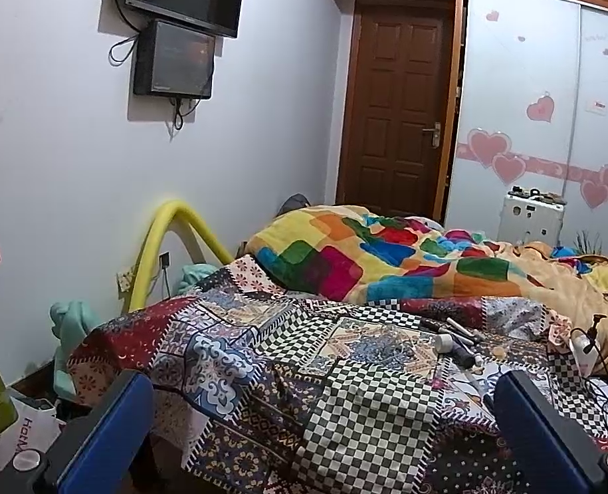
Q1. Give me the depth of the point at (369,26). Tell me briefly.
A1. Around 120.2 in.

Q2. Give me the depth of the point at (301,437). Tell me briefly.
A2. Around 23.2 in.

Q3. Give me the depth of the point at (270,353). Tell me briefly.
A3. Around 29.3 in.

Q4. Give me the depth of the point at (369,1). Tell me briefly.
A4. Around 117.3 in.

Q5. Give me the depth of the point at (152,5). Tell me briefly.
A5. Around 47.2 in.

